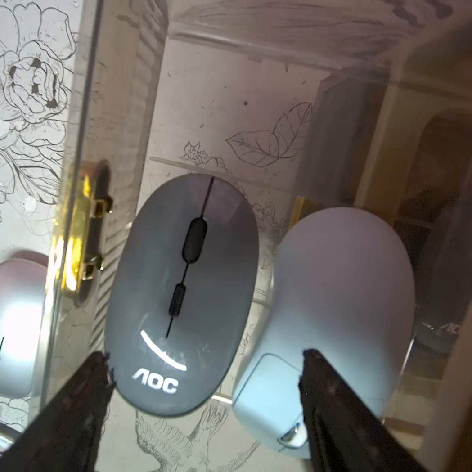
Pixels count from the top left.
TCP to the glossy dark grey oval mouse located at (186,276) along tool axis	3.5 centimetres.
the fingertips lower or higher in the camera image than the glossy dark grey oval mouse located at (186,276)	Lower.
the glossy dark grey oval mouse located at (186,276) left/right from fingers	Left 0.8 centimetres.
